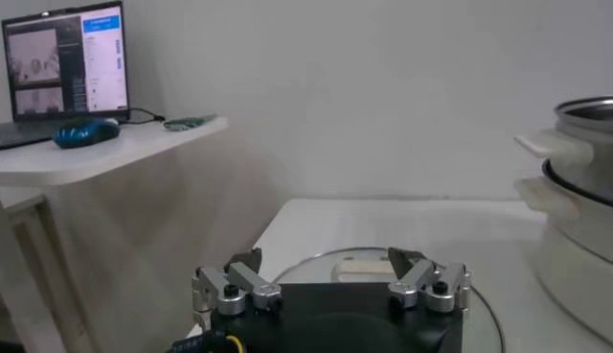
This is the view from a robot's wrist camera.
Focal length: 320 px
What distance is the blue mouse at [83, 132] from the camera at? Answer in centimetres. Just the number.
43.1

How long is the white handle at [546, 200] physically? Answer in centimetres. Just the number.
7.5

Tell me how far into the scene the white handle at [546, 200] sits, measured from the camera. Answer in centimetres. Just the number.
33.5

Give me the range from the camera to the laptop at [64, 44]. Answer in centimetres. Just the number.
72.5

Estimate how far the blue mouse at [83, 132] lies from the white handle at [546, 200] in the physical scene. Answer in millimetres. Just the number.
582

